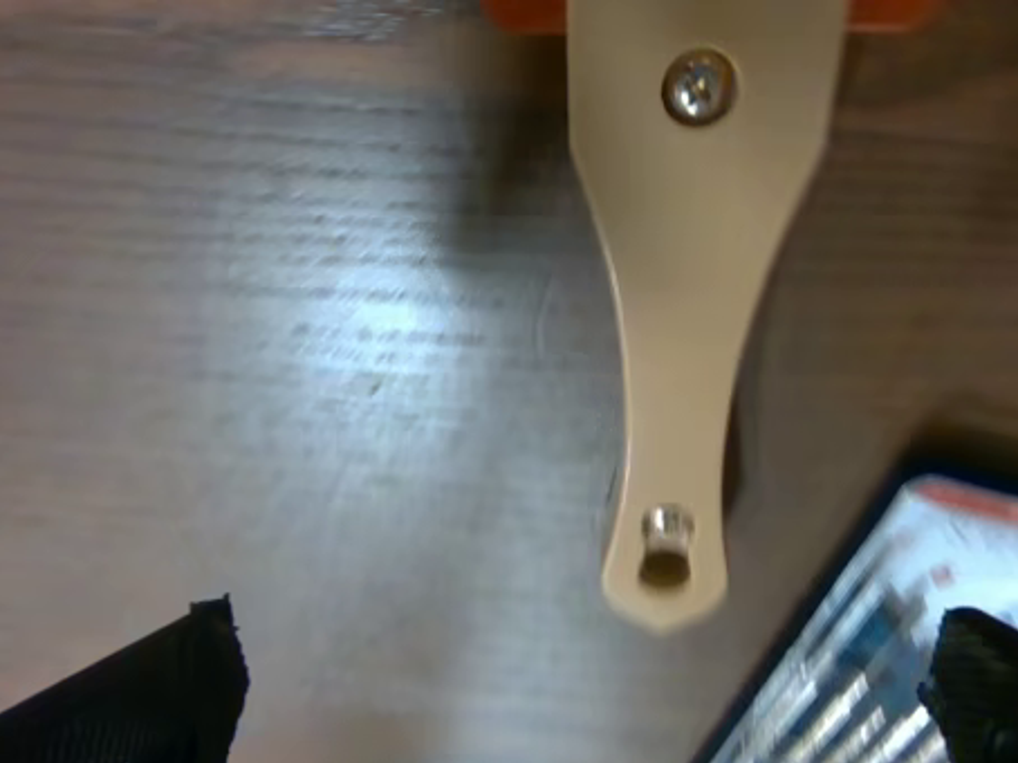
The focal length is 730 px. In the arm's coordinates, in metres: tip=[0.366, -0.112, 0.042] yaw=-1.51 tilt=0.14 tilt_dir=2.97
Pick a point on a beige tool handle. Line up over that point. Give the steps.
Beige tool handle: at (693, 182)
Going straight down, the gripper lands at: (591, 426)
Gap right in the picture: about 0.013 m
Gap up in the picture: about 0.053 m
Picture right, in the arm's axes = (cos(yaw), sin(yaw)) = (cos(-1.51), sin(-1.51)) = (0.061, -0.998)
Picture up, in the arm's axes = (-sin(yaw), cos(yaw)) = (0.998, 0.061)
Move = gap right * picture right + gap up * picture up = 0.013 * (0.061, -0.998) + 0.053 * (0.998, 0.061) = (0.054, -0.010) m
Goal = tip + move = (0.366, -0.112) + (0.054, -0.010) = (0.420, -0.122) m
Distance to move = sqrt(0.054^2 + (-0.010)^2) = 0.055 m
Already lined up (within 0.02 m)? 0.055 >= 0.02, so no
